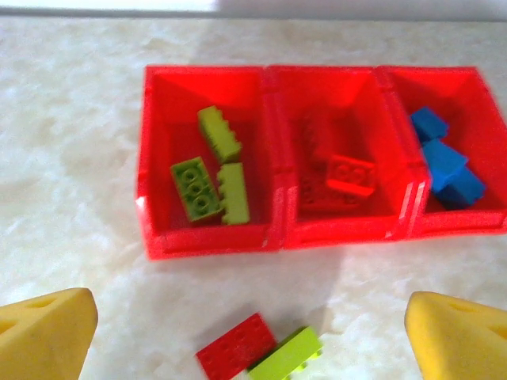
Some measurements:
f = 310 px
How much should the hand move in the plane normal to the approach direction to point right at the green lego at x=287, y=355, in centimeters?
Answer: Aligning the claw with the green lego at x=287, y=355 in the gripper's frame takes 3.0 centimeters to the right and 15.4 centimeters down.
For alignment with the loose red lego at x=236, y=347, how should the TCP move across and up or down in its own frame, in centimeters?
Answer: Move 1.1 centimeters to the left and 15.6 centimeters down.
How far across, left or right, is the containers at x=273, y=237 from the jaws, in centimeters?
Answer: Probably 2.1 centimeters to the right.
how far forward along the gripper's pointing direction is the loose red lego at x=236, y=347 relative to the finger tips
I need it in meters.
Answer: The loose red lego at x=236, y=347 is 0.105 meters ahead.
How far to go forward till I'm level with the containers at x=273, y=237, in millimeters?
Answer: 164 millimeters in the pointing direction.
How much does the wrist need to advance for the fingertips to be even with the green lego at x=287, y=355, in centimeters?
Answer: 9.7 centimeters or so.
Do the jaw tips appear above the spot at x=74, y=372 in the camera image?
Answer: Yes.
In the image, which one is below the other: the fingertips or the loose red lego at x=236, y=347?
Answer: In the image, the loose red lego at x=236, y=347 is below the fingertips.
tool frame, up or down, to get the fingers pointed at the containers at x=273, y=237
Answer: In gripper coordinates, the vertical direction toward the containers at x=273, y=237 is down.
